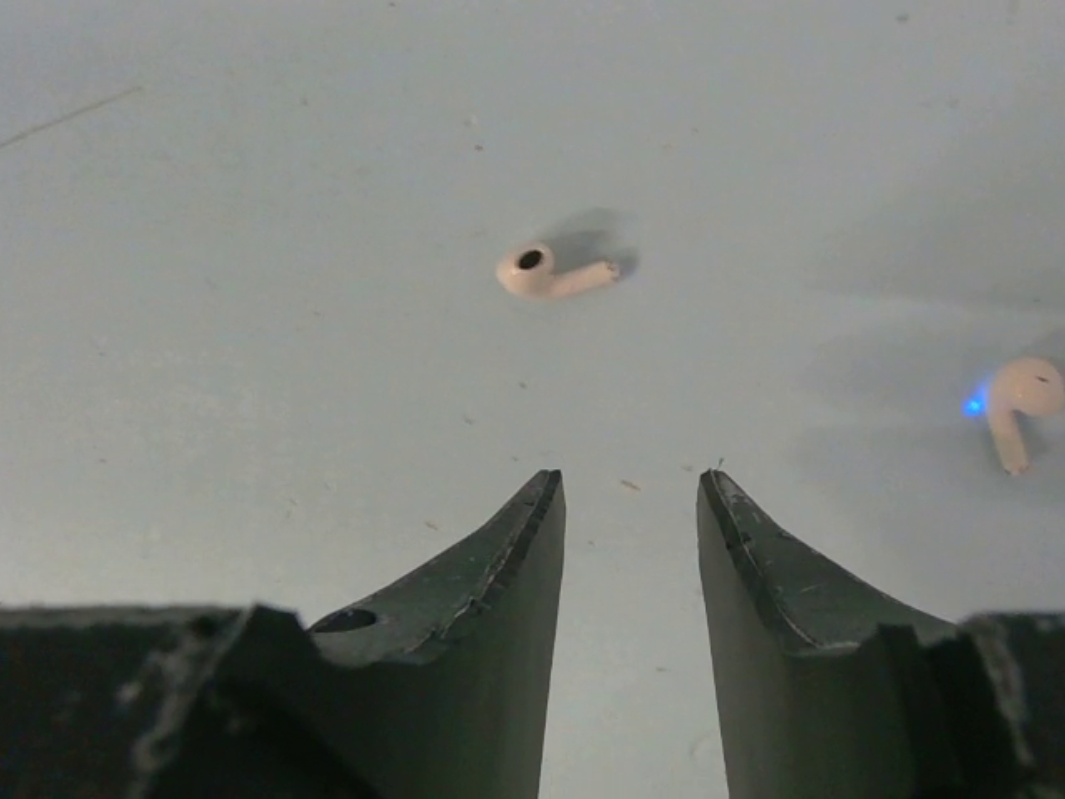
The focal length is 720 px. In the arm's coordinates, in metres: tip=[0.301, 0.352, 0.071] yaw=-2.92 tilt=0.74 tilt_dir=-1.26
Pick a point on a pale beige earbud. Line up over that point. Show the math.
Pale beige earbud: at (1025, 390)
Where the gripper would land: (647, 432)
Offset right in the image ≈ 0.100 m
Offset up in the image ≈ 0.014 m
Image right, in the arm's axes = (cos(yaw), sin(yaw)) = (cos(-2.92), sin(-2.92)) = (-0.976, -0.220)
Image up, in the arm's axes = (-sin(yaw), cos(yaw)) = (0.220, -0.976)
Move = offset right · image right + offset up · image up = 0.100 · (-0.976, -0.220) + 0.014 · (0.220, -0.976) = (-0.095, -0.036) m
New position = tip + move = (0.301, 0.352) + (-0.095, -0.036) = (0.206, 0.316) m
Length of the move = √((-0.095)² + (-0.036)²) = 0.102 m
Already lined up (within 0.02 m)? 0.102 ≥ 0.02, so no
